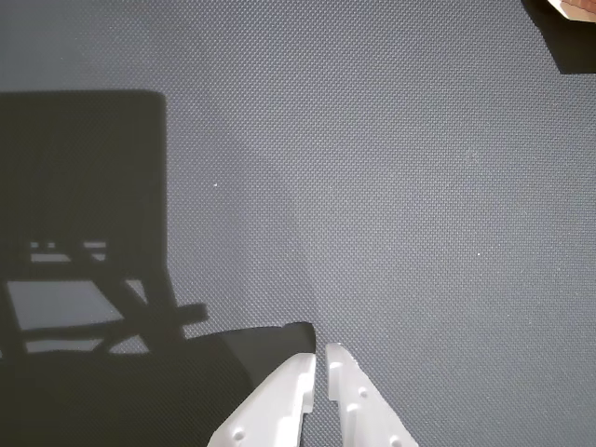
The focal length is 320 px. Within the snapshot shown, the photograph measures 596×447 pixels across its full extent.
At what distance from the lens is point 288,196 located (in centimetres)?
11.1

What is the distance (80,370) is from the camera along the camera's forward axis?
10.9 cm

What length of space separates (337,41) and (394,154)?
1.65 inches

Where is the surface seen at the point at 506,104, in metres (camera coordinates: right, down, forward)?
(0.082, -0.049, 0.113)

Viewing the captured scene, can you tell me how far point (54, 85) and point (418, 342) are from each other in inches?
5.88

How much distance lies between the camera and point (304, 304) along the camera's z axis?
114 millimetres

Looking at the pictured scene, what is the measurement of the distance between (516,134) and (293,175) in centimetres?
8.0

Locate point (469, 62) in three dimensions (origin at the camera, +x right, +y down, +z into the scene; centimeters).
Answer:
(6.8, -6.3, 11.2)

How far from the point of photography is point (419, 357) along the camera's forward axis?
11.7 centimetres

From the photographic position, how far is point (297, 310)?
114 mm

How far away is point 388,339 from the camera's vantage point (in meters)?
0.117

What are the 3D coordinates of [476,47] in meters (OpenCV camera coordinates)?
(0.071, -0.068, 0.111)

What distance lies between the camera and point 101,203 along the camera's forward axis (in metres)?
0.105

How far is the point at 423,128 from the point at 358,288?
0.060m

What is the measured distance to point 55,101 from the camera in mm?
102

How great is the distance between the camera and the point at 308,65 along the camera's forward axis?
0.355ft

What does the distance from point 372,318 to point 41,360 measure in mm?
113

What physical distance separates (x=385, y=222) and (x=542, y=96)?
7.2 centimetres
